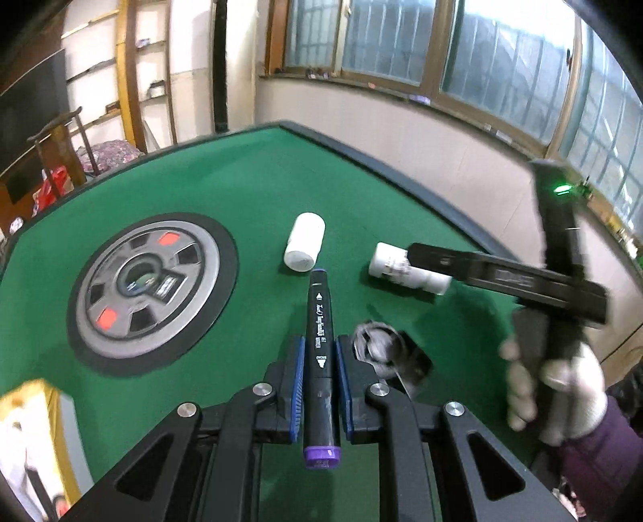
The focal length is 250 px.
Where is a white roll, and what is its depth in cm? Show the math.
Location: (306, 234)
Edges: (289, 237), (321, 247)
Apparent size = sqrt((321 - 289)^2 + (247 - 237)^2) = 34 px
Actual size ≈ 3.4 cm
Distance from the camera = focal length * actual size / apparent size = 250 * 3.4 / 34 = 25.0 cm
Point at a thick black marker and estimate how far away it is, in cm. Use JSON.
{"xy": [322, 452], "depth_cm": 6.7}
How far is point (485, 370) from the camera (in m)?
0.19
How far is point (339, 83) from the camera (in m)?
1.06
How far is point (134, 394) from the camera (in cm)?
14.8
